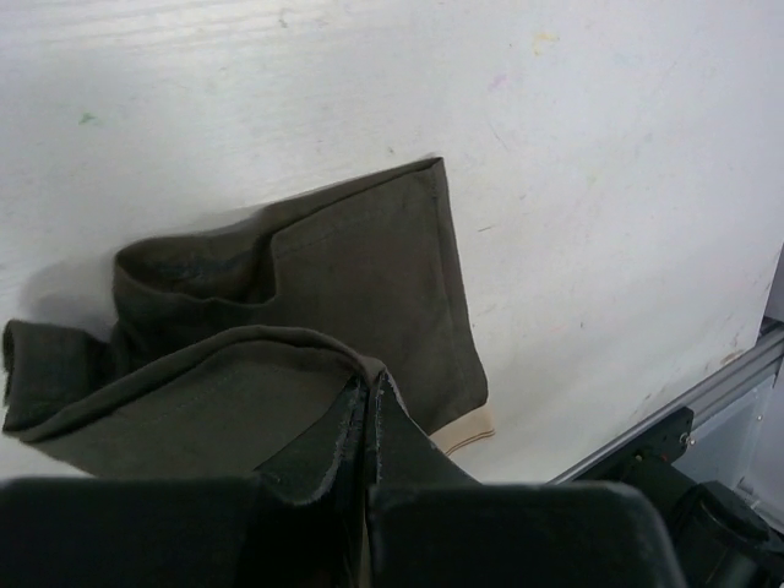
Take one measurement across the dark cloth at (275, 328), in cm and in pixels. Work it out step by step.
True span ~ 22.9 cm
Endpoints: (8, 384), (463, 289)
Span in pixels = sqrt((463 - 8)**2 + (384 - 289)**2) = 465 px
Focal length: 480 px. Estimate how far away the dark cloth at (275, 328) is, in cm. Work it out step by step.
Depth = focal length * true span / span in pixels = 480 * 22.9 / 465 = 23.6 cm
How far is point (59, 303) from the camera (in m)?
0.196
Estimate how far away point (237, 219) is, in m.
0.218
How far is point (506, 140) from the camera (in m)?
0.276
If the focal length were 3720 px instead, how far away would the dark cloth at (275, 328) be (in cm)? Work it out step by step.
Depth = focal length * true span / span in pixels = 3720 * 22.9 / 465 = 183.2 cm
